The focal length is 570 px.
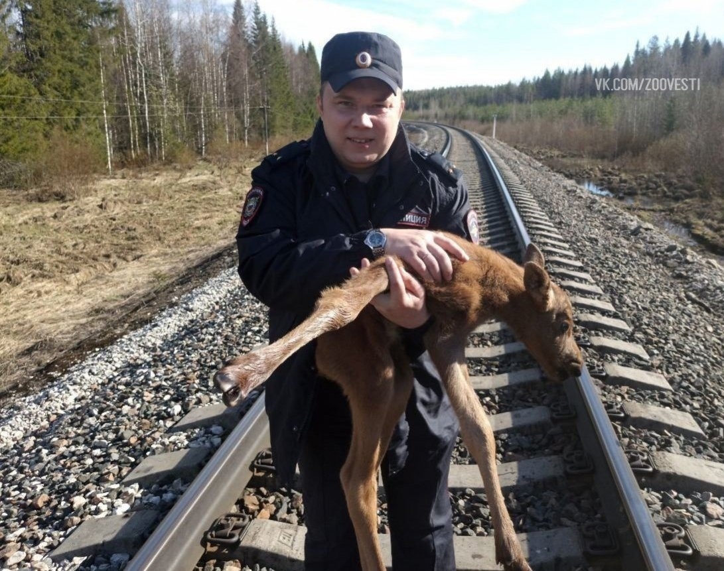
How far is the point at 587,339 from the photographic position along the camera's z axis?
5223 mm

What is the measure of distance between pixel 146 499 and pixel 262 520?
79cm

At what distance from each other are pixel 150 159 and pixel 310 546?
32428mm

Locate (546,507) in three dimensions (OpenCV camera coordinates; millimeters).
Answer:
(1069, 1284, 3322)

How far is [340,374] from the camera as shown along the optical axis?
89.3 inches

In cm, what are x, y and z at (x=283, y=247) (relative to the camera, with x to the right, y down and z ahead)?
(-32, -16, 233)

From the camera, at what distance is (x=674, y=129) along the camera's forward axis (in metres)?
37.9

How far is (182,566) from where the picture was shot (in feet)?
9.33

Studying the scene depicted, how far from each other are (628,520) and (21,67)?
96.8 feet

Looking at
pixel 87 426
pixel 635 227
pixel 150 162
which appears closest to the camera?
pixel 87 426

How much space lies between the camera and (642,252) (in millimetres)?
9984

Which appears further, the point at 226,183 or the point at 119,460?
the point at 226,183

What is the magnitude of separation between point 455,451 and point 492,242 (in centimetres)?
522

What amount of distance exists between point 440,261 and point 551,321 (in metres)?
0.83

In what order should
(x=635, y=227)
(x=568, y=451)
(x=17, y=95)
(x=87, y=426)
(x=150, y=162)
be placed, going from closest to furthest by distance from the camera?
(x=568, y=451)
(x=87, y=426)
(x=635, y=227)
(x=17, y=95)
(x=150, y=162)

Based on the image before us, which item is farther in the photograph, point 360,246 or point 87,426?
point 87,426

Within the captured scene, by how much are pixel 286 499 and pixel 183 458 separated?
32.0 inches

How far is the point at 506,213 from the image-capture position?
33.8ft

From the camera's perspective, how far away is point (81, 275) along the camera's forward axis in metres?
11.3

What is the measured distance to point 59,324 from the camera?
880cm

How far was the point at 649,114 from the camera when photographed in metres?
41.6

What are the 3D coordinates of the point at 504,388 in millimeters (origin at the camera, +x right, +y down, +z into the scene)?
(1168, 842, 4695)

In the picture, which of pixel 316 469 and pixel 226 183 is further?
pixel 226 183
